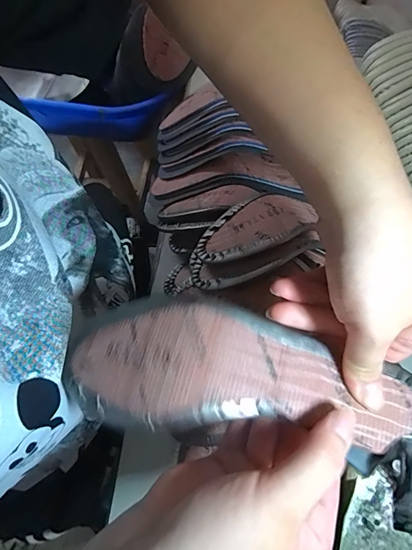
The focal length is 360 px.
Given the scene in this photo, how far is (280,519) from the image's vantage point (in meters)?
0.159

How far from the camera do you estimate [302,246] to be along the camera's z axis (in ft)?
1.117

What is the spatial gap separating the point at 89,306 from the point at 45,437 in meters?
0.123

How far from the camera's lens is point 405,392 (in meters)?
0.216

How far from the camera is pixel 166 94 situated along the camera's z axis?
21.58 inches

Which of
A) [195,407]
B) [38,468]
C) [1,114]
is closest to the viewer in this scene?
[195,407]

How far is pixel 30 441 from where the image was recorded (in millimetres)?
215

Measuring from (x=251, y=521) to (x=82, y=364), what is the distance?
0.137 meters

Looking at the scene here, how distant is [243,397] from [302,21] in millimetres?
197

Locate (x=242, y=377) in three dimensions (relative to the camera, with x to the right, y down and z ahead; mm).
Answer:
(21, 57, 203)

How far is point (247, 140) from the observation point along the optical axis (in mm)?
464

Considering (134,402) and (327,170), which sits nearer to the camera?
(327,170)

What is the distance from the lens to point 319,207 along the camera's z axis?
201 mm

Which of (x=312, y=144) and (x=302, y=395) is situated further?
(x=302, y=395)

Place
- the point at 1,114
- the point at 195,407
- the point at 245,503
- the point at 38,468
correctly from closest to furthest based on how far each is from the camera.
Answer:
the point at 245,503, the point at 195,407, the point at 1,114, the point at 38,468

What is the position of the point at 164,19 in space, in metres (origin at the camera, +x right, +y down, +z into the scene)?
(-0.027, -0.167, 0.235)

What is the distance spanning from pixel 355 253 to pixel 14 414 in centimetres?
19.1

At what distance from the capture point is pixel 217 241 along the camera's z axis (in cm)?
35.3

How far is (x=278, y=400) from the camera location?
20.3cm

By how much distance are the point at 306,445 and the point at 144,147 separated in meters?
1.052

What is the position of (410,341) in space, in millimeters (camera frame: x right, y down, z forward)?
(111, 36, 196)

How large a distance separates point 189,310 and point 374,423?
12.4 centimetres

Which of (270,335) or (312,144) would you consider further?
(270,335)
